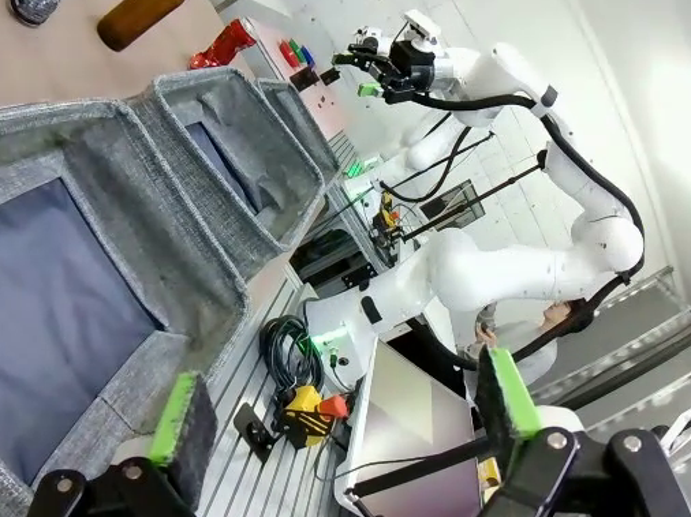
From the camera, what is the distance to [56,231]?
1.128ft

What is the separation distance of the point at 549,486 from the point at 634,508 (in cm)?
2.0

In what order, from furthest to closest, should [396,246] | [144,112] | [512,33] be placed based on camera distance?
[512,33] → [396,246] → [144,112]

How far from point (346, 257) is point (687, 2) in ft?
7.04

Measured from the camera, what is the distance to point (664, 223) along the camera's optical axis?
10.651ft

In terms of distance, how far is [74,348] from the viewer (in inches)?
12.37

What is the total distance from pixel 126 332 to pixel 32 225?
0.12 m

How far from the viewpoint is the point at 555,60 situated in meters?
3.02

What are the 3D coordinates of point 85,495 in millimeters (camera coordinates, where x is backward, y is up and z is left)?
(-89, -52, 56)

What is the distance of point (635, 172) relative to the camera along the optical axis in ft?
10.53

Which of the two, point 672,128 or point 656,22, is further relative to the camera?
point 672,128

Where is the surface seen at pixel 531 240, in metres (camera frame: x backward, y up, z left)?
(-3.367, 0.119, -1.330)

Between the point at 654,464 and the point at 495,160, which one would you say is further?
the point at 495,160

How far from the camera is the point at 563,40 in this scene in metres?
2.95

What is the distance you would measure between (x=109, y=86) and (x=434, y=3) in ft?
9.97

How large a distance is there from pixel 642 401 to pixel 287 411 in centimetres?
283.1

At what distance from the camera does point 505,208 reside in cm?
330.3

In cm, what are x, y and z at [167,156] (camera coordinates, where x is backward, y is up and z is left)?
(-43.8, 9.6, 16.7)

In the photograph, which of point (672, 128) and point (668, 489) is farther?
point (672, 128)

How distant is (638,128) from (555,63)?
75.3cm

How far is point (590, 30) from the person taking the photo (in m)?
2.89

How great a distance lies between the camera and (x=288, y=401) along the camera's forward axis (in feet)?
2.64

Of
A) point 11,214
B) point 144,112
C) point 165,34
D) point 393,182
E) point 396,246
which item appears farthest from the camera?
point 396,246
